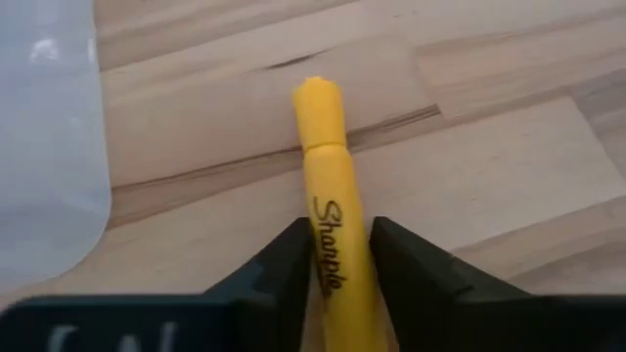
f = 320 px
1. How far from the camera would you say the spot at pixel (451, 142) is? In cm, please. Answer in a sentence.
Relative to the camera, the spot at pixel (451, 142) sits at a depth of 11.3 cm.
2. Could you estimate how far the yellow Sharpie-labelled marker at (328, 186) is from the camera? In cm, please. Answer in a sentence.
By my estimate, the yellow Sharpie-labelled marker at (328, 186) is 9.4 cm from the camera.
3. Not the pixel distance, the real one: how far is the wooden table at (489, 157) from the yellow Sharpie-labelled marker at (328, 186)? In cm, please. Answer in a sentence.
The real-world distance between the wooden table at (489, 157) and the yellow Sharpie-labelled marker at (328, 186) is approximately 6.1 cm.
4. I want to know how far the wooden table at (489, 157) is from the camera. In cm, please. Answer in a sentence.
The wooden table at (489, 157) lies at roughly 11.1 cm from the camera.
